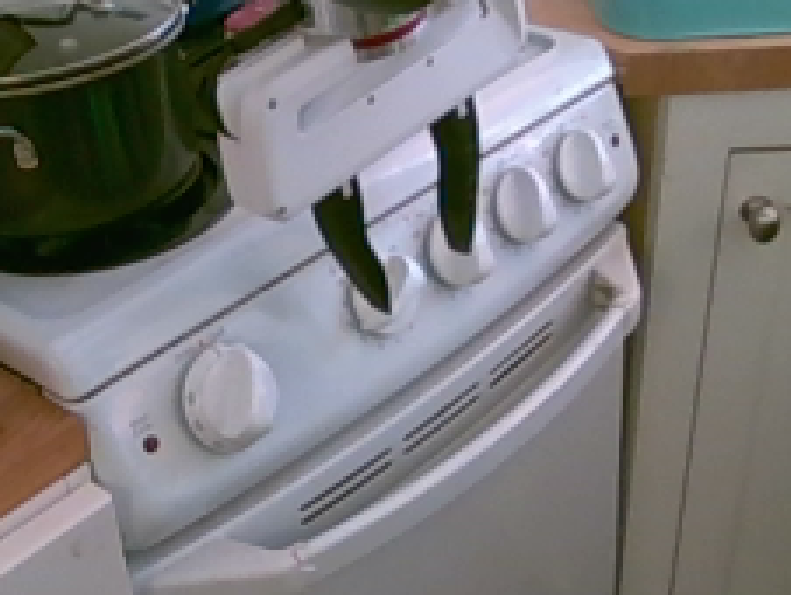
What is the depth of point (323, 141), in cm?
70.0
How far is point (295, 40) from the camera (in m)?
0.684
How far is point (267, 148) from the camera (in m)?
0.677
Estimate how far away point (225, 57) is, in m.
0.661
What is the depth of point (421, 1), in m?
0.547
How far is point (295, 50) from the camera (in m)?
0.679
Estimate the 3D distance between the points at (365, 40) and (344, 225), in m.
0.102
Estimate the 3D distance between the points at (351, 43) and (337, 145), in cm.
5.2
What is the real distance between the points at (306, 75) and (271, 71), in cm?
1.9
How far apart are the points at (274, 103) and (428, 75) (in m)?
0.106
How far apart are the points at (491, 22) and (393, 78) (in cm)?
7.5
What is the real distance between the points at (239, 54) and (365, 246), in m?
0.143
